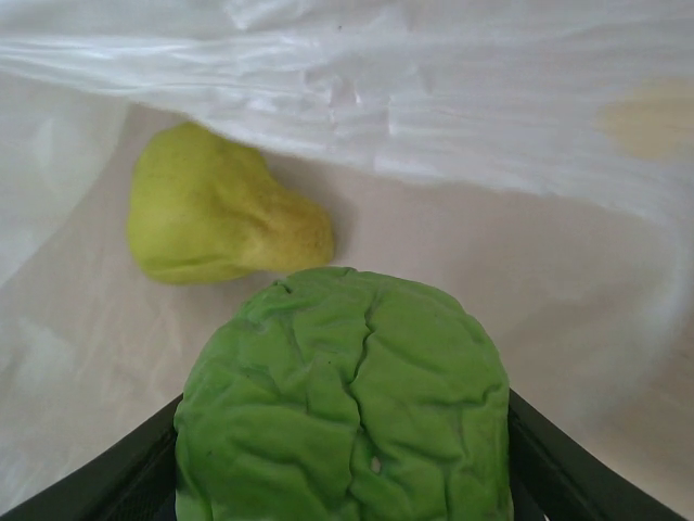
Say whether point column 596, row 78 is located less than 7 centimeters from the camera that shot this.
No
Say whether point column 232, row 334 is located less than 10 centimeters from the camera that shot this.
Yes
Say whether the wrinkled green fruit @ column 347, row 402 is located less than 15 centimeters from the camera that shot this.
Yes
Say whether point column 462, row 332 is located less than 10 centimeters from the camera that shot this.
Yes
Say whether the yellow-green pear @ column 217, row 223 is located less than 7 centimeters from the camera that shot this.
No
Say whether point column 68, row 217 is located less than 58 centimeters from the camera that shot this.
Yes
